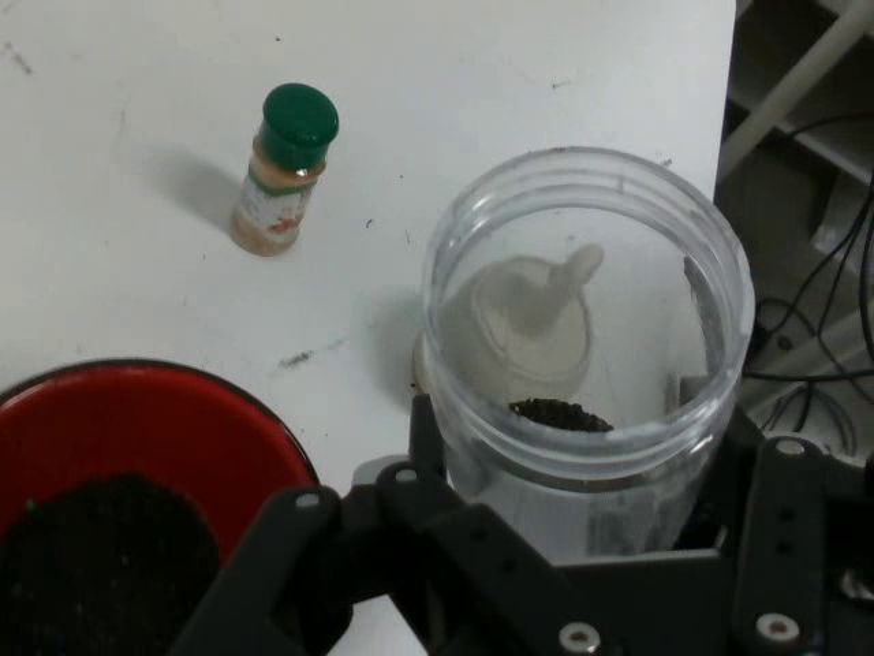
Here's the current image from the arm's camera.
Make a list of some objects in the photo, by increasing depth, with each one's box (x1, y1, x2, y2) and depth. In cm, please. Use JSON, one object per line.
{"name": "black granular material", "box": [0, 474, 220, 656], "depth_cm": 34.5}
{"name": "red bowl", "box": [0, 359, 318, 559], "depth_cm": 36.2}
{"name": "spice bottle", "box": [231, 83, 339, 256], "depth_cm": 38.1}

